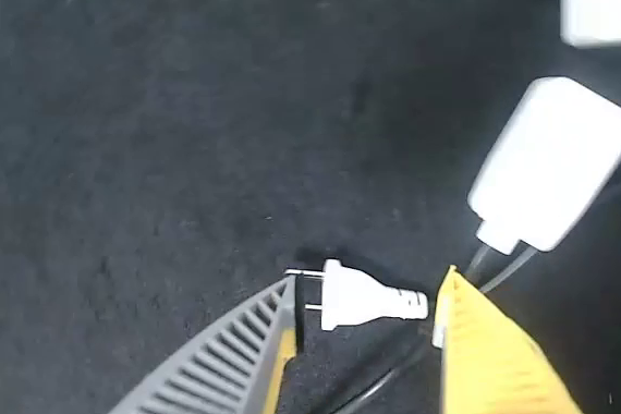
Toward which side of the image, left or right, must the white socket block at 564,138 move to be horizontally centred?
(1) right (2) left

2

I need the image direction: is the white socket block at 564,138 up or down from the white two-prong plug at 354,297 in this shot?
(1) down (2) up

2

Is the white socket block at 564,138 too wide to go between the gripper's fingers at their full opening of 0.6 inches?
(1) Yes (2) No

1

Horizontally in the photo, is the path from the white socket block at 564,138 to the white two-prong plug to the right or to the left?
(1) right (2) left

2

